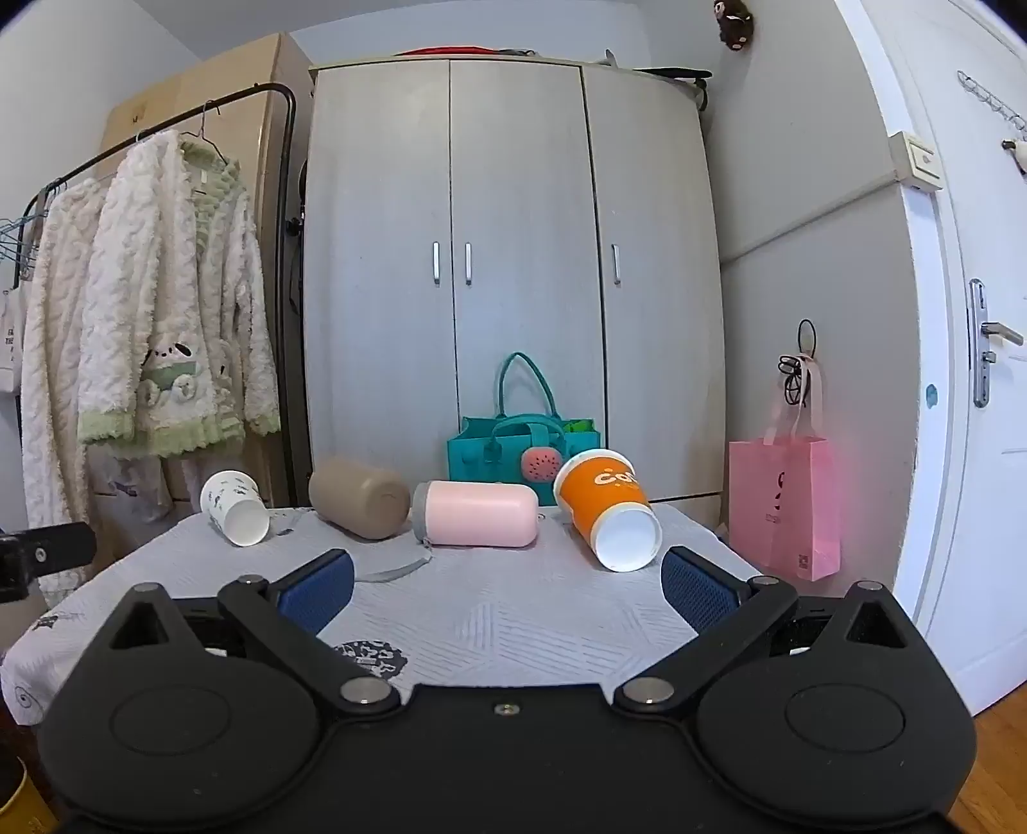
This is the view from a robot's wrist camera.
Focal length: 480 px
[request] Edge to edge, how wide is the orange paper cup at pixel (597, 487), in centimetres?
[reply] 6.6 cm
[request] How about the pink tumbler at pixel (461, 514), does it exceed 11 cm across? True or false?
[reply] false
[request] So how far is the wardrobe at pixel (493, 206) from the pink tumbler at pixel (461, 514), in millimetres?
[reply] 857 mm
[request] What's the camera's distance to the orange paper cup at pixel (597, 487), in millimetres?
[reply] 426 mm
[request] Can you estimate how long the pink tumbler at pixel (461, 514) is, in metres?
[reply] 0.118 m
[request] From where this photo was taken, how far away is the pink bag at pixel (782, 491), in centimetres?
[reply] 83.9 cm
